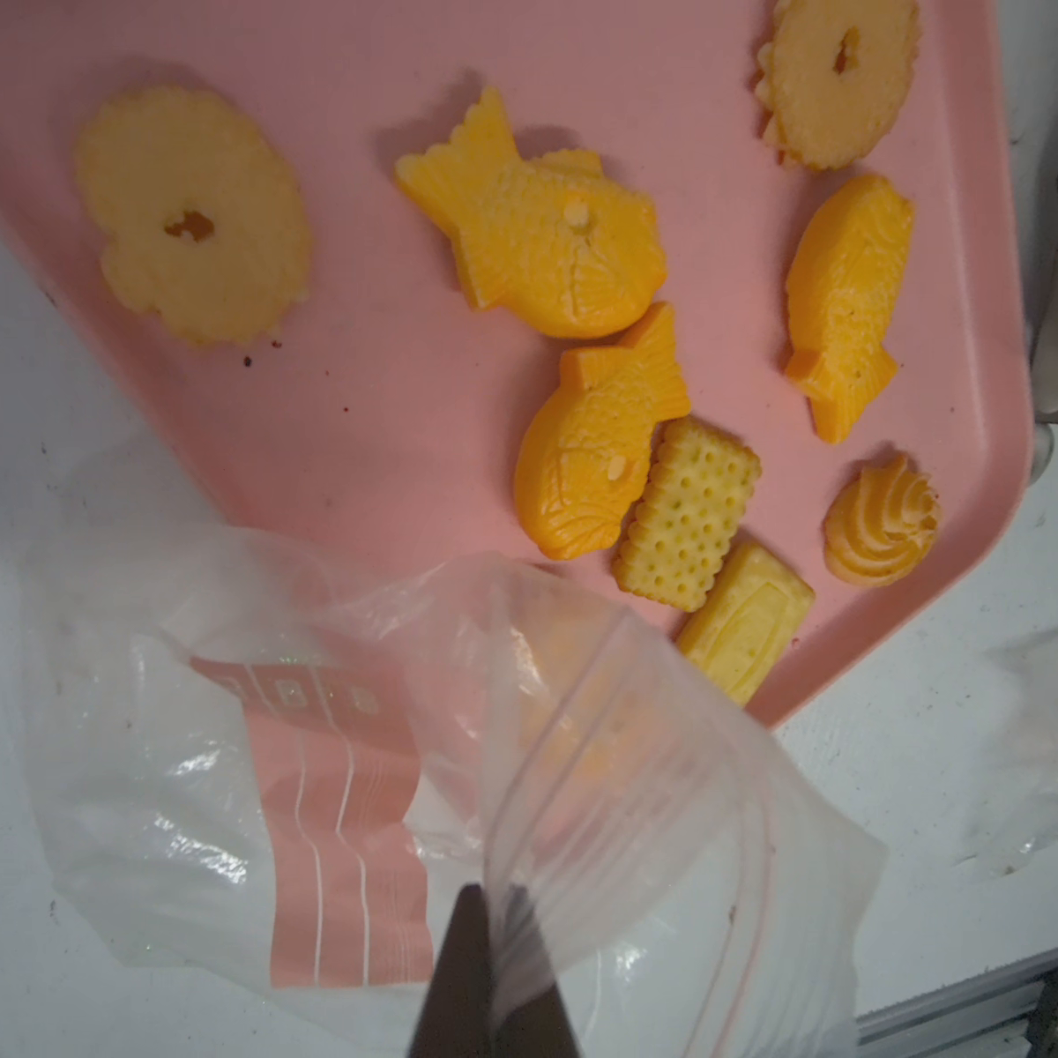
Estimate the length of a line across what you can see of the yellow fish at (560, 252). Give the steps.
Actual size ≈ 5.9 cm
Edge pixels: (432, 148), (639, 316)
Size in the image = √((639 - 432)² + (316 - 148)²) = 267 px
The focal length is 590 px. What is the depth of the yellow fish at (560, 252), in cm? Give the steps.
Distance from the camera = focal length × actual size / size in the image = 590 × 5.9 / 267 = 13.0 cm
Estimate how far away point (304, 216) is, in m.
0.122
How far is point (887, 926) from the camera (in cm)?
29.4
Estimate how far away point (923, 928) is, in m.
0.307
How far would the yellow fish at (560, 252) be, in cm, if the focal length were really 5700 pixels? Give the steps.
Distance from the camera = focal length × actual size / size in the image = 5700 × 5.9 / 267 = 126.0 cm
